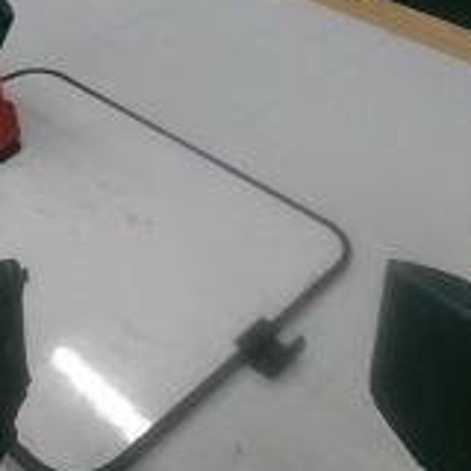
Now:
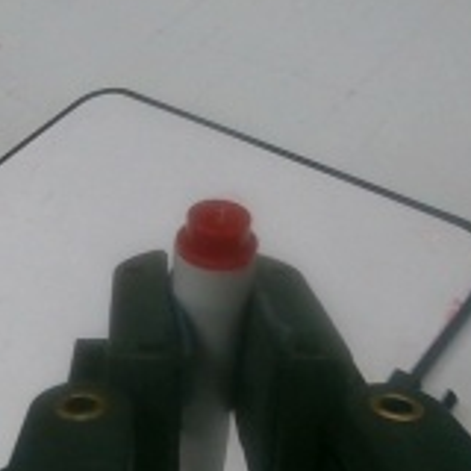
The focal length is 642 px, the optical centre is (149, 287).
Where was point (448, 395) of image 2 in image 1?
[297, 340]
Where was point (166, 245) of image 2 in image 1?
[79, 199]
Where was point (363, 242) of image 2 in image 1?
[247, 224]
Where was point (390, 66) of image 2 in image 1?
[288, 102]
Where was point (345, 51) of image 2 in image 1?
[254, 84]
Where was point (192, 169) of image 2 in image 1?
[111, 145]
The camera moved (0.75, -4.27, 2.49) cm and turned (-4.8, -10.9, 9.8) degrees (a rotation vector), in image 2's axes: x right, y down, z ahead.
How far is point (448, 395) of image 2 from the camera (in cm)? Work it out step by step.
Match in image 1: (297, 340)
Lens distortion: small
Corrected for the turn = (297, 340) rotated by (4.8, 10.9, -9.8) degrees = (435, 249)
Disparity in y = 249 − 395 = -146 px
Pixels from centre = 249 − 287 = -38 px
Depth = (focal length × move down − pixels from centre × move ahead) ÷ disparity = (642 × (-4.27) − (-38) × 2.49) ÷ (-146) = (-2741.34 − (-94.62)) ÷ (-146) = -2646.72 ÷ (-146) = 18.1 cm
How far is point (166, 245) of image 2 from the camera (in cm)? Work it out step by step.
Match in image 1: (79, 199)
Lens distortion: small
Corrected for the turn = (79, 199) rotated by (4.8, 10.9, -9.8) degrees = (182, 147)
Disparity in y = 147 − 245 = -98 px
Pixels from centre = 147 − 287 = -140 px
Depth = (focal length × move down − pixels from centre × move ahead) ÷ disparity = (642 × (-4.27) − (-140) × 2.49) ÷ (-98) = (-2741.34 − (-348.6)) ÷ (-98) = -2392.74 ÷ (-98) = 24.4 cm
